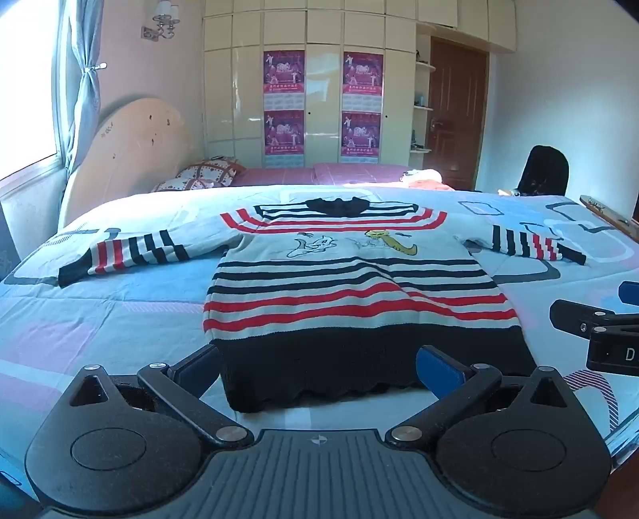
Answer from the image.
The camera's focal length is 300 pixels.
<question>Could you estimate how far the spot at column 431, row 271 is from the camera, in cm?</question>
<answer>about 45.6 cm</answer>
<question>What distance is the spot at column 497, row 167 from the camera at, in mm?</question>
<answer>about 3212 mm</answer>
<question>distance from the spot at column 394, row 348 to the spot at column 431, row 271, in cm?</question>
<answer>about 19.8 cm</answer>
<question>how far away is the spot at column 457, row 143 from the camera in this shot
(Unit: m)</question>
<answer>about 3.339 m</answer>
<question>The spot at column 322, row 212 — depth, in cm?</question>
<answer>about 67.1 cm</answer>
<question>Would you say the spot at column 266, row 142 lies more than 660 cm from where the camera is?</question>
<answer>no</answer>
